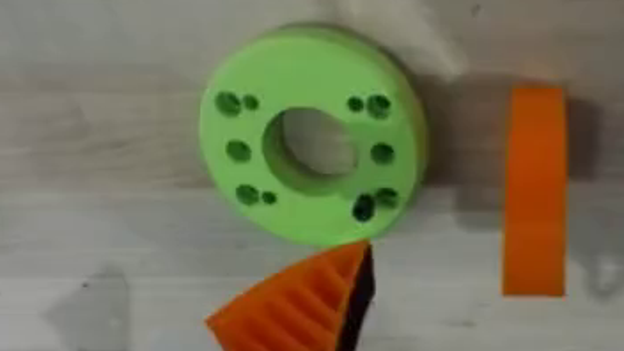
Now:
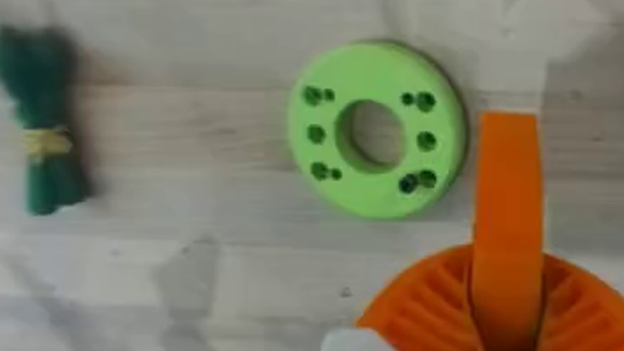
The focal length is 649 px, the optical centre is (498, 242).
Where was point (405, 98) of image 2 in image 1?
[351, 103]
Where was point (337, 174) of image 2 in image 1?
[271, 198]
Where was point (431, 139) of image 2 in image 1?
[388, 151]
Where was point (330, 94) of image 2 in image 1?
[253, 102]
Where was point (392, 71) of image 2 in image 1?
[332, 70]
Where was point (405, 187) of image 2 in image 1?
[359, 212]
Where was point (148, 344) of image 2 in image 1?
out of view
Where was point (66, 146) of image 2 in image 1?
out of view
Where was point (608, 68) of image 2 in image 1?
[605, 51]
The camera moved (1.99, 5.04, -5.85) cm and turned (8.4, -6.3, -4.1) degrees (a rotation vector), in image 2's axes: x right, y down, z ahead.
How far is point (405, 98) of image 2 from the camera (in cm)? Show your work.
Match in image 1: (351, 103)
Lens distortion: small
Corrected for the turn = (351, 103) rotated by (-8.4, 6.3, 4.1) degrees = (433, 195)
Disparity in y = 195 - 98 = 97 px
Pixels from centre = 195 - 242 = -47 px
Depth = (focal length × move down - pixels from centre × move ahead) / disparity = (649 × 5.04 - (-47) × (-5.85)) / 97 = (3270.96 - 274.95) / 97 = 2996.01 / 97 = 30.9 cm
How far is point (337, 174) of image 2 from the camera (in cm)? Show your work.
Match in image 1: (271, 198)
Lens distortion: small
Corrected for the turn = (271, 198) rotated by (-8.4, 6.3, 4.1) degrees = (349, 280)
Disparity in y = 280 - 174 = 106 px
Pixels from centre = 280 - 242 = 38 px
Depth = (focal length × move down - pixels from centre × move ahead) / disparity = (649 × 5.04 - 38 × (-5.85)) / 106 = (3270.96 - (-222.3)) / 106 = 3493.26 / 106 = 33.0 cm
